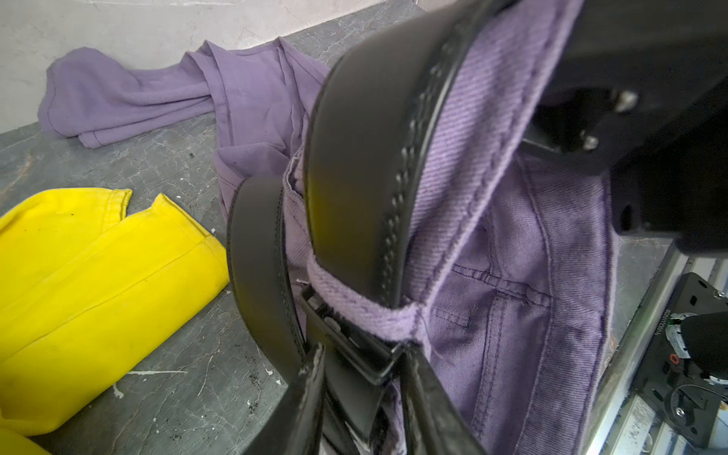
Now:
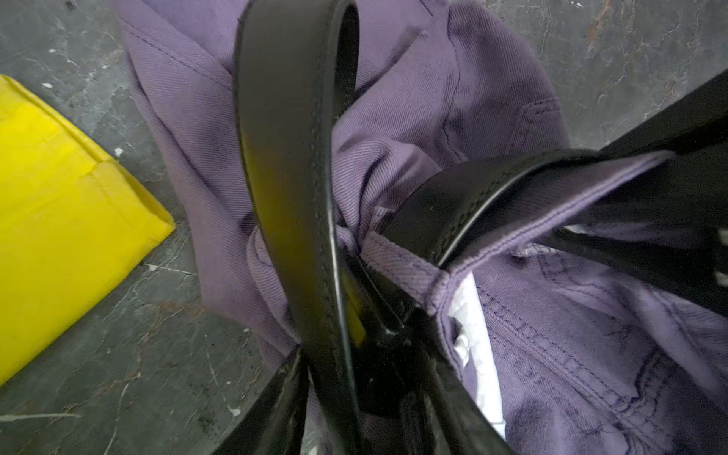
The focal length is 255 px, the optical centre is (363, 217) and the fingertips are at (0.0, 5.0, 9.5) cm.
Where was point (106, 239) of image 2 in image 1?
[208, 275]
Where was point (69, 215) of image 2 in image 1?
[190, 263]
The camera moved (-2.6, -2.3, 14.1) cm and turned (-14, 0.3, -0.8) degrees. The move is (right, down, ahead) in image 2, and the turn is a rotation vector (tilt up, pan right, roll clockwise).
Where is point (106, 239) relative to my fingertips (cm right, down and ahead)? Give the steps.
Same point in image 1: (208, 275)
Lens distortion: small
Without the rotation = (208, 275) rotated by (14, -0.3, 0.8) degrees = (210, 210)
Shift in x = 210 - 106 = 104 px
Pixels from centre = 210 - 363 = -153 px
Depth = (focal length * move right - pixels from centre * move ahead) / shift = (255 * (-2.6) - (-153) * 14.1) / 104 = (-663 - (-2157.3)) / 104 = 1494.3 / 104 = 14.4 cm
Right of the camera = (x - centre x) * depth / focal length = (106 - 363) * 14.4 / 255 = -14.5 cm
Down from the camera = (y - centre y) * depth / focal length = (239 - 217) * 14.4 / 255 = 1.2 cm
From the fingertips = (right, down, depth) - fingertips = (-14.5, 1.2, 14.4) - (0.0, 5.0, 9.5) = (-14.5, -3.8, 4.9) cm
If I closed now, would that point be between the fingertips? no
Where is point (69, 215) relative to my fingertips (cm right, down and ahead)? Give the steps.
Same point in image 1: (190, 263)
Lens distortion: small
Without the rotation = (190, 263) rotated by (14, -0.3, 0.8) degrees = (190, 198)
Shift in x = 190 - 69 = 121 px
Pixels from centre = 190 - 363 = -173 px
Depth = (focal length * move right - pixels from centre * move ahead) / shift = (255 * (-2.6) - (-173) * 14.1) / 121 = (-663 - (-2439.3)) / 121 = 1776.3 / 121 = 14.7 cm
Right of the camera = (x - centre x) * depth / focal length = (69 - 363) * 14.7 / 255 = -16.9 cm
Down from the camera = (y - centre y) * depth / focal length = (215 - 217) * 14.7 / 255 = -0.1 cm
From the fingertips = (right, down, depth) - fingertips = (-16.9, -0.1, 14.7) - (0.0, 5.0, 9.5) = (-16.9, -5.1, 5.2) cm
If I closed now, would that point be between the fingertips? no
